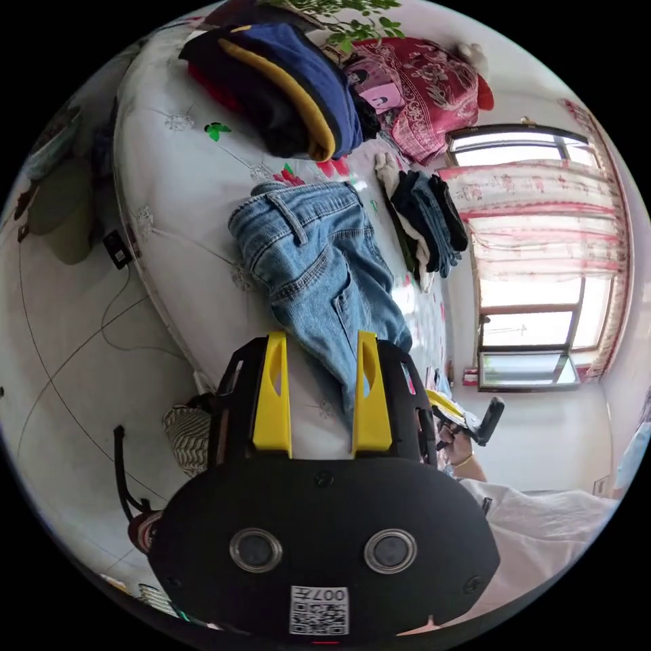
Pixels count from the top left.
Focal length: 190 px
Q: Give the depth of the spot at pixel (x=390, y=264) relative to the camera.
A) 303 mm
B) 1065 mm
C) 568 mm
A: C
Q: What's the distance between the spot at pixel (x=466, y=344) and the spot at pixel (x=299, y=253)?
A) 1933 mm
B) 3110 mm
C) 5004 mm
A: B
Q: How far does the camera sit from the spot at pixel (x=466, y=344)?
A) 2445 mm
B) 1146 mm
A: A
Q: Is the spot at pixel (x=299, y=253) nearer the camera than the spot at pixel (x=395, y=196), or is it the reverse?
A) the spot at pixel (x=299, y=253)
B) the spot at pixel (x=395, y=196)
A: A
Q: Distance of the spot at pixel (x=437, y=312) from the lens?
A) 142 mm
B) 313 mm
C) 689 mm
D) 1515 mm
A: D
